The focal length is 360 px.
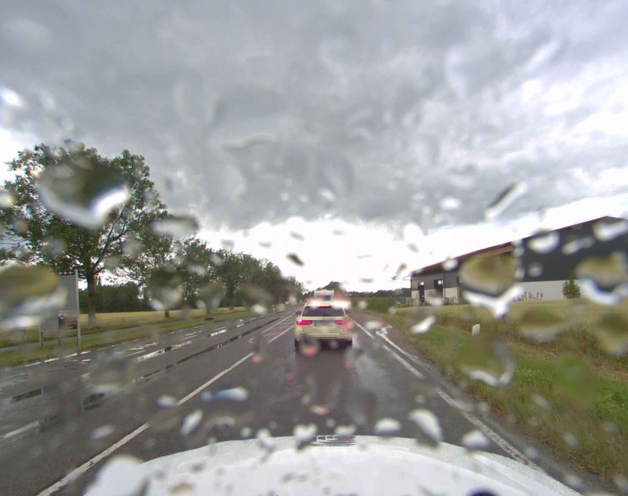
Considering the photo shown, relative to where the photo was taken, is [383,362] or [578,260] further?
[578,260]

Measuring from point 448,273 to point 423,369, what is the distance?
67.5 meters

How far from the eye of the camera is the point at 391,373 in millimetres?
7074

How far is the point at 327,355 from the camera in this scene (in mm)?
10253

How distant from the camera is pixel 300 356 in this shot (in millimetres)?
10104

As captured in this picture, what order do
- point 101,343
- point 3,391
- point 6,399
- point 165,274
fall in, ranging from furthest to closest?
point 165,274, point 101,343, point 3,391, point 6,399

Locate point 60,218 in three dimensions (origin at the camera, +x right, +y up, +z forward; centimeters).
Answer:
(-1746, 191, 2598)

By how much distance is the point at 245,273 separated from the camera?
6990 centimetres

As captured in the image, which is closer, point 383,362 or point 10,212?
point 383,362

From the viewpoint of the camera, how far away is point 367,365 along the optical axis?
808cm

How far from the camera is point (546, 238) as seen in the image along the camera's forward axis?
45.5 m

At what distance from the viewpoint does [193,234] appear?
4319 cm

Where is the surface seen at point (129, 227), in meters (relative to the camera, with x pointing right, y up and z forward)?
(-13.28, 1.30, 27.03)

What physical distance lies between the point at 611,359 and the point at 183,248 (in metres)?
36.0

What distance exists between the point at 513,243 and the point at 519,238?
1520 mm

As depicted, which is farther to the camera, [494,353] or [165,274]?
[165,274]

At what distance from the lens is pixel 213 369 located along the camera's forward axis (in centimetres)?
795

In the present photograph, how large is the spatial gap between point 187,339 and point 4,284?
15.7 metres

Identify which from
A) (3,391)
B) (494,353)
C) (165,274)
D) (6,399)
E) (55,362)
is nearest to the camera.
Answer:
(6,399)

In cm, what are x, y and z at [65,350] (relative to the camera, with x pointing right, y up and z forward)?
(-994, -408, 1441)

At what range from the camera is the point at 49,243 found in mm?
23674

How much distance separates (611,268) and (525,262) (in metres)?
10.6

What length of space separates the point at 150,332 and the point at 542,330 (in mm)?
21520
